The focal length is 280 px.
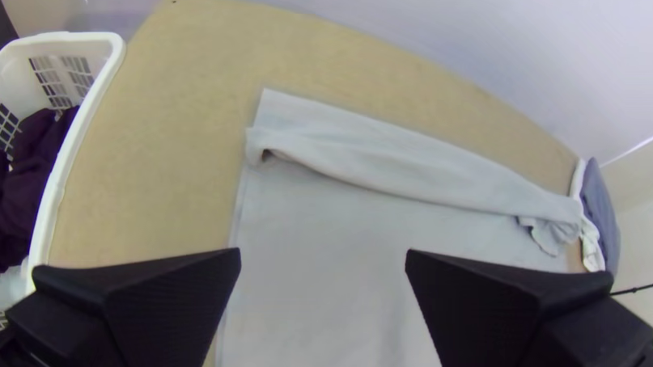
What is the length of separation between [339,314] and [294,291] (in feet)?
0.172

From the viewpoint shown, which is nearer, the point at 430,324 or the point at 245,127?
the point at 430,324

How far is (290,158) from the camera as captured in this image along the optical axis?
297 millimetres

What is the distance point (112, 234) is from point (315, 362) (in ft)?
0.787

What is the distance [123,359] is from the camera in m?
0.038

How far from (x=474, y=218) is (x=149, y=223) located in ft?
1.304

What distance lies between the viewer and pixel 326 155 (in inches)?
11.33

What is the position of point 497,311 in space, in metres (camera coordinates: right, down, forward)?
(0.042, 0.031, 0.054)

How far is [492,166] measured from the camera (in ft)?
1.200

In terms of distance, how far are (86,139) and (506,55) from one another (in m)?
0.768

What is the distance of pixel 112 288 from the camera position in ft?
0.134

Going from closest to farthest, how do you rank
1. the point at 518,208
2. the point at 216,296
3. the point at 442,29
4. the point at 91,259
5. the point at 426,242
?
the point at 216,296 → the point at 91,259 → the point at 426,242 → the point at 518,208 → the point at 442,29

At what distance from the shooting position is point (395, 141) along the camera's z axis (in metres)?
0.350

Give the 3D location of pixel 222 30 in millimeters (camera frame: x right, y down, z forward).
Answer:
(-145, -217, 333)

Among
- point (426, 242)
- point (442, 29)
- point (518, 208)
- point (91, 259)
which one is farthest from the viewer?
point (442, 29)

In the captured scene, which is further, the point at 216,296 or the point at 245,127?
the point at 245,127

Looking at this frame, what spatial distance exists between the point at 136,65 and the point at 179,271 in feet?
1.140

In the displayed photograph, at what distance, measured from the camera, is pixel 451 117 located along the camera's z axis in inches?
16.00

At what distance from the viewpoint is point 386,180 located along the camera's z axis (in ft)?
1.015

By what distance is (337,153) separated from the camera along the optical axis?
0.295m

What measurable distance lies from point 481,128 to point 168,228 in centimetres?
48.3

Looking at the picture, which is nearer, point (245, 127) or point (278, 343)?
point (278, 343)

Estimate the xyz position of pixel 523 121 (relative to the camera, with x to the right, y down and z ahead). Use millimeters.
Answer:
(435, -137, 495)
